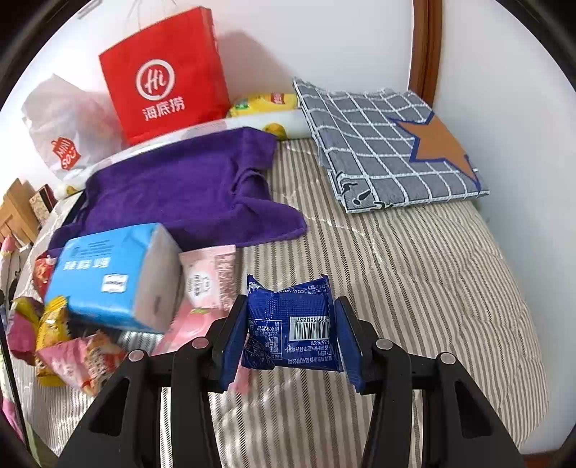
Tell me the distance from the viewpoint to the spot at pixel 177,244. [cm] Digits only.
19.9
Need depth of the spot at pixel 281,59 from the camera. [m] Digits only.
0.359
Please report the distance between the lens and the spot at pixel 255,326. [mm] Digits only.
103
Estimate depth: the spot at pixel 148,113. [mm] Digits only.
308
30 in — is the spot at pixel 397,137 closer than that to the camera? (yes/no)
Yes
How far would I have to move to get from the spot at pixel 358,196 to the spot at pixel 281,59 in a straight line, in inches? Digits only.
15.6
